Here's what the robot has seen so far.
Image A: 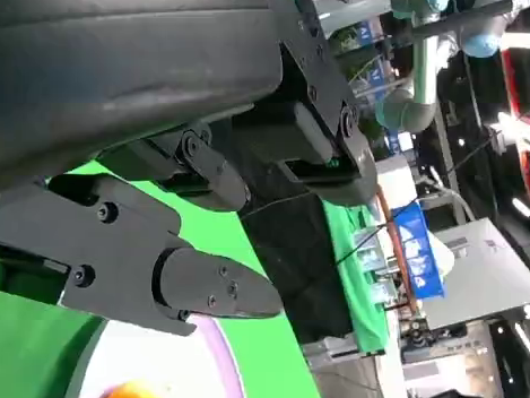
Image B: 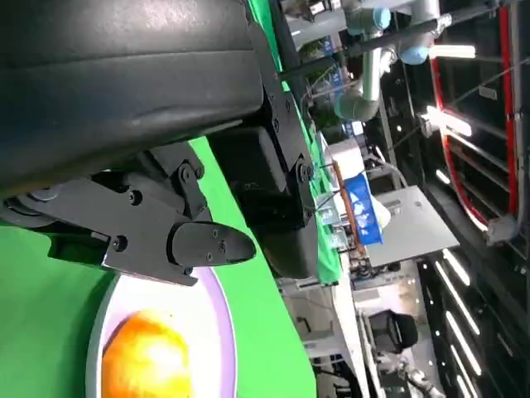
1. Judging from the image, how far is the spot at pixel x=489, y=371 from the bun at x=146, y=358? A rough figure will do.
6.4 m
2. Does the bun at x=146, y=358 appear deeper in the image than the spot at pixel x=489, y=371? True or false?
false
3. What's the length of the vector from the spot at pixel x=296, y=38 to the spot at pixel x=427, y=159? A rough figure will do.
5.3 m
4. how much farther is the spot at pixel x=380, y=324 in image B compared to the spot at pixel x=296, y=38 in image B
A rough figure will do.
1.5 m
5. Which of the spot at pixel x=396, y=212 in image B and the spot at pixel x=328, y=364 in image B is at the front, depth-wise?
the spot at pixel x=396, y=212 in image B
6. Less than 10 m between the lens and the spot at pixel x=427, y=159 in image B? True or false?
true
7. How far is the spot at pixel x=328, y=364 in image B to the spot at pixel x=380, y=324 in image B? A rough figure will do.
0.6 m
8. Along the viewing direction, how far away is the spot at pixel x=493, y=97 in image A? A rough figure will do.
5.6 m
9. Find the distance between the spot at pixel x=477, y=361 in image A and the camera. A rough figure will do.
5.3 m
